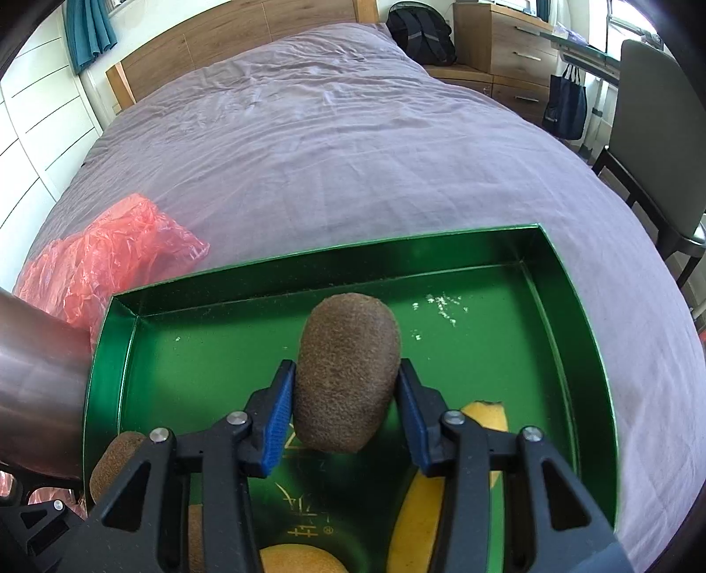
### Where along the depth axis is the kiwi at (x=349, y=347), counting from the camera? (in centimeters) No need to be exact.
10 cm

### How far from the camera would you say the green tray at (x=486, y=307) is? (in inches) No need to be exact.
5 in

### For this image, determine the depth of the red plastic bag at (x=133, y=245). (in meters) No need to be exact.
0.16 m

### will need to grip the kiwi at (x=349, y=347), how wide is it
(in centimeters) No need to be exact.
4 cm

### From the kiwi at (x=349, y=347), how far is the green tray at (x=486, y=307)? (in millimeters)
86 mm

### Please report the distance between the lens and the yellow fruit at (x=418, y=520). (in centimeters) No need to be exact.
7 cm

